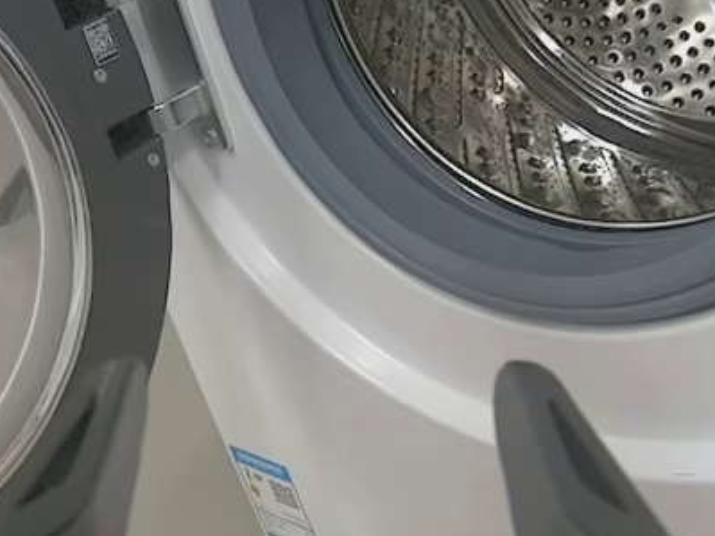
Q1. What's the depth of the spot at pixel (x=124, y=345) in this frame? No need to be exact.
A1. Its depth is about 49 cm.

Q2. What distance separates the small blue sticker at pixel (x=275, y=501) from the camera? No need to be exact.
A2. Close to 68 cm.

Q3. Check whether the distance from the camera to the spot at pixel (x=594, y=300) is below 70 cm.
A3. Yes

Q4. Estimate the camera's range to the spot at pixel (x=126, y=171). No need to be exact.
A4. Roughly 48 cm.

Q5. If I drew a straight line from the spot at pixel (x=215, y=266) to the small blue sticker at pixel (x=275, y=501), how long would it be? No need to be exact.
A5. The distance is about 22 cm.

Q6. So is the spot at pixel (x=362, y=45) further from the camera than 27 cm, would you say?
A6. Yes

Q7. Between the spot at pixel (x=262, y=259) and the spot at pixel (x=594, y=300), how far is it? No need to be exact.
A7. About 20 cm.

